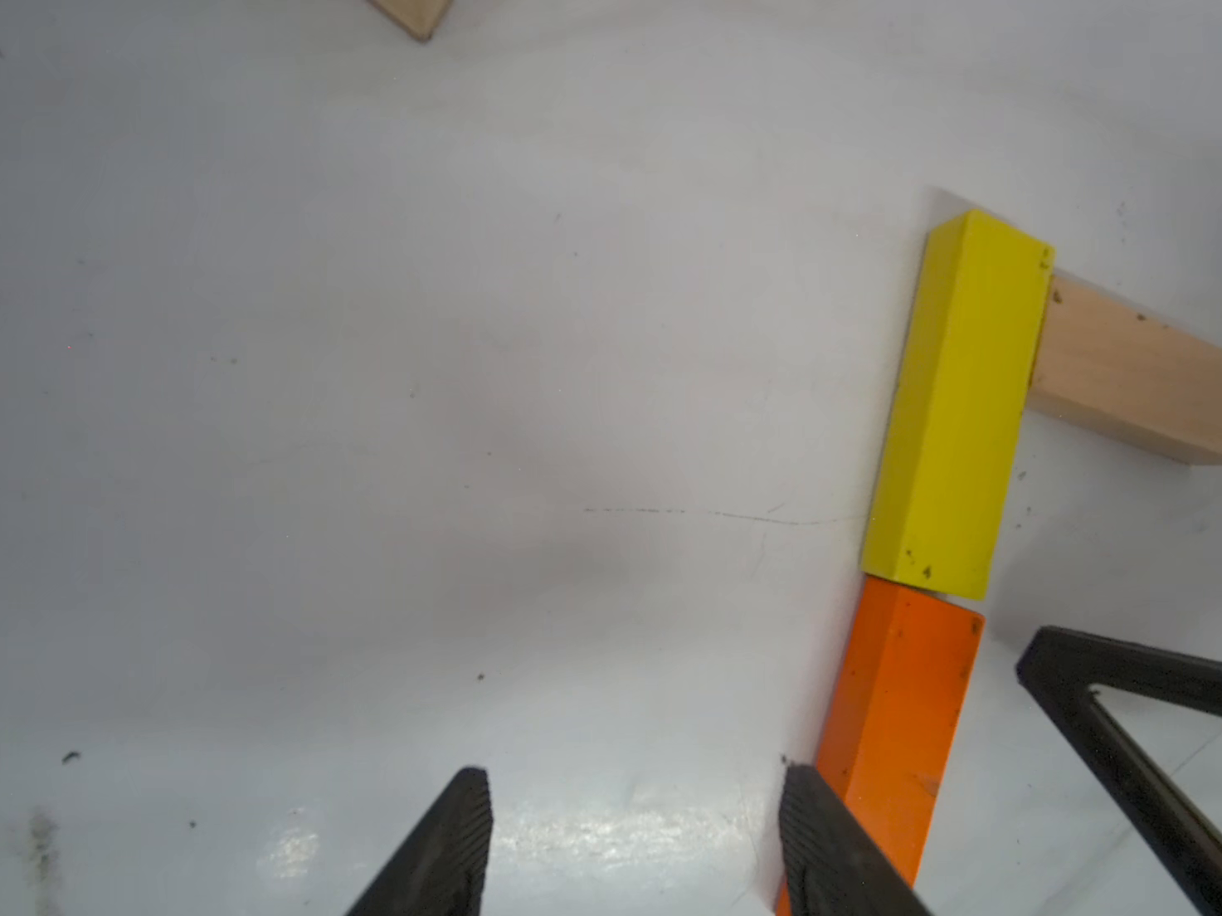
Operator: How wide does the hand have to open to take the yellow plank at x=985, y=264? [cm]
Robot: 3.1 cm
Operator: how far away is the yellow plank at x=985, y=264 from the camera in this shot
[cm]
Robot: 13.8 cm
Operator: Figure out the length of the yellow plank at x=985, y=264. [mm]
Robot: 87 mm
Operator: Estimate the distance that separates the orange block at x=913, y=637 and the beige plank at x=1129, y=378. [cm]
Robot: 9.3 cm
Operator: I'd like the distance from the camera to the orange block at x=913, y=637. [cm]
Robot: 13.9 cm
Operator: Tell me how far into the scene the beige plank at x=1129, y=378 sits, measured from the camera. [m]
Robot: 0.154 m
